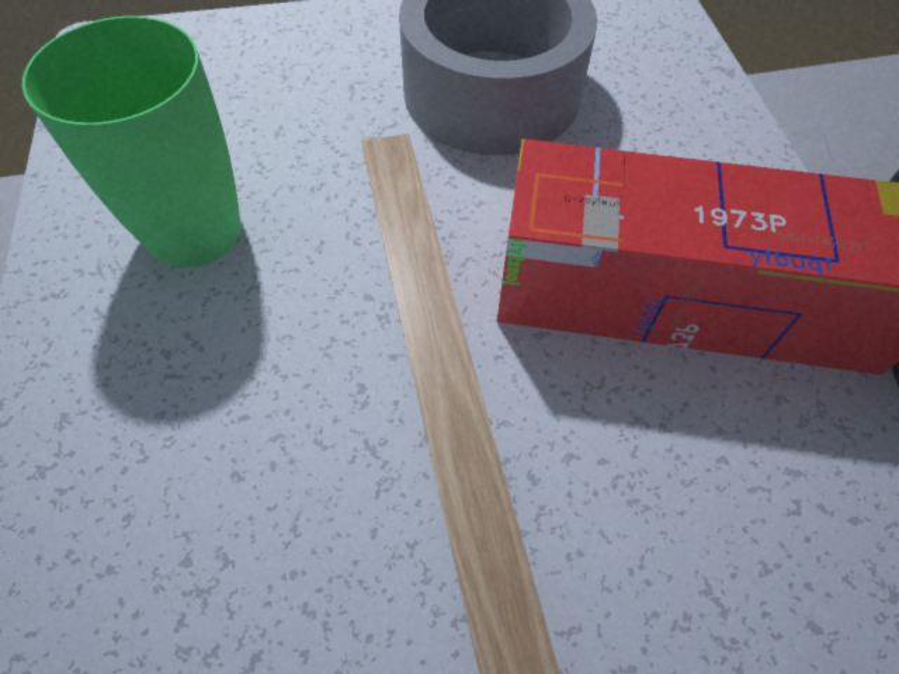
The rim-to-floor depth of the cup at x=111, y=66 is 0.09 m.
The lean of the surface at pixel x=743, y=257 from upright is 89 deg.
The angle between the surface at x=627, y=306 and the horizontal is 90 deg.
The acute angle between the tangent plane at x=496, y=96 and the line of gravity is 0 deg.
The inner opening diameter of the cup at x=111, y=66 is 0.06 m.
